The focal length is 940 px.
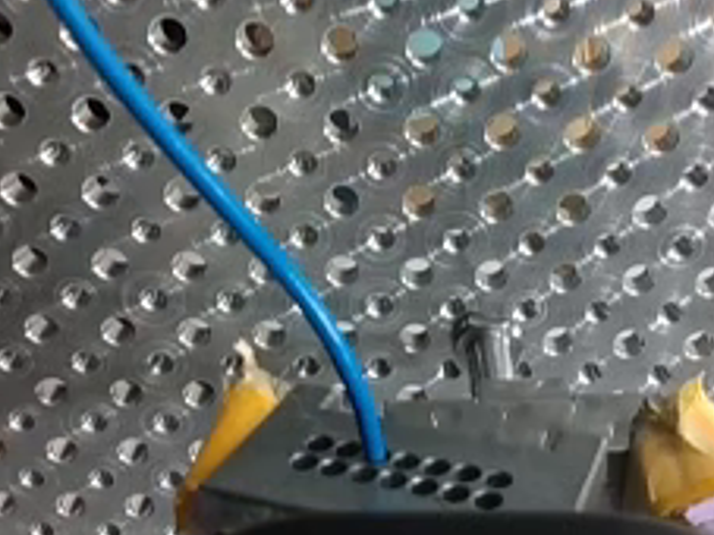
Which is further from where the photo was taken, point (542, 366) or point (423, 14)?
point (542, 366)

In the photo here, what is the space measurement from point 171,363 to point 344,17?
4.39 inches

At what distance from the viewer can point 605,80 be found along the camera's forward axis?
0.748 feet

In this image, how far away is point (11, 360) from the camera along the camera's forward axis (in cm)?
27.7

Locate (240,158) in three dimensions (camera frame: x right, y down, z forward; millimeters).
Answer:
(-29, -27, 243)

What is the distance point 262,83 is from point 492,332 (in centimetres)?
8.8

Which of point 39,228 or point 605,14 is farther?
point 39,228

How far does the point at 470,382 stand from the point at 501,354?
0.018 metres

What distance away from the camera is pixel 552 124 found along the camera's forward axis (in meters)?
0.234

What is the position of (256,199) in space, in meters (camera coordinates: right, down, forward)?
(-0.026, -0.018, 0.252)

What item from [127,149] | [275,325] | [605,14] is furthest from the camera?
[275,325]

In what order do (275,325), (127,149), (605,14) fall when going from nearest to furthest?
(605,14), (127,149), (275,325)

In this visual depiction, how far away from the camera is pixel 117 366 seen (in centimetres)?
27.4

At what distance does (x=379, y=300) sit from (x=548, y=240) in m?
0.049

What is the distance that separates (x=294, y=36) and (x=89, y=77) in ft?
0.166

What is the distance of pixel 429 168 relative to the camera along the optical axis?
241 mm

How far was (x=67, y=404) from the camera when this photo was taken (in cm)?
28.1

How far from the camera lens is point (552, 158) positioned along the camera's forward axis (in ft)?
0.781

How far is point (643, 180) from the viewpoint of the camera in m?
0.239

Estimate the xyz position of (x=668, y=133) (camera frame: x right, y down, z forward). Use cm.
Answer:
(8.0, -3.5, 23.8)

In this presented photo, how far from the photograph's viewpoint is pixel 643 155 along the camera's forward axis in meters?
0.236

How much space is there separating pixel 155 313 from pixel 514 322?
98mm

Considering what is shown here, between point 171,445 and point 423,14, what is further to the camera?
point 171,445
